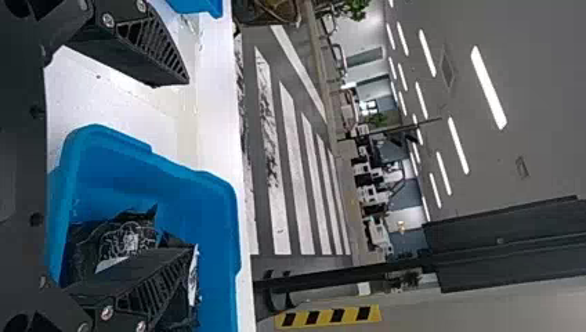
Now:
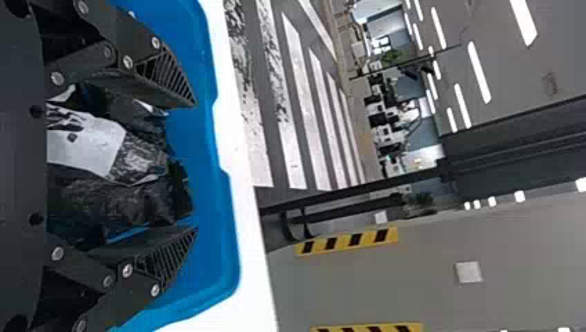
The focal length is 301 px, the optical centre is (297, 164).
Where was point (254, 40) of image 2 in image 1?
[252, 109]
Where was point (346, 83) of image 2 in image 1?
[334, 144]
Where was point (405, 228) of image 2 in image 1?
[387, 308]
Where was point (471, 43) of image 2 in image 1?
[451, 119]
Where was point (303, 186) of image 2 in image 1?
[287, 251]
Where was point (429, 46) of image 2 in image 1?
[413, 114]
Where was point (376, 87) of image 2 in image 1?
[362, 148]
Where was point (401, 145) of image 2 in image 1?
[385, 206]
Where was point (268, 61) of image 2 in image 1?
[263, 128]
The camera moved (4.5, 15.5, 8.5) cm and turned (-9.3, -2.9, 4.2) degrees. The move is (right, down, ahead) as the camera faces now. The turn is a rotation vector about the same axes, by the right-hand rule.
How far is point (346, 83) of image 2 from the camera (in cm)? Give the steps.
In image 1: (334, 144)
Lens distortion: small
With the camera's turn undone = (334, 144) rotated by (9.3, 2.9, -4.2) degrees = (347, 90)
Parallax in y = 90 - 83 = 7 px, too small to triangulate
Depth ≈ 702.9 cm
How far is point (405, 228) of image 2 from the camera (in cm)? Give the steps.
In image 1: (387, 308)
Lens distortion: small
With the camera's turn undone = (387, 308) rotated by (9.3, 2.9, -4.2) degrees = (406, 247)
Parallax in y = 247 - 228 = 19 px
Pixels from centre = 247 - 164 = 83 px
Depth = (focal length * move down - pixels from centre * move ahead) / parallax = (301 * 15.5 - 83 * 8.5) / 19 = (4665.5 - 705.5) / 19 = 3960 / 19 = 208.4 cm
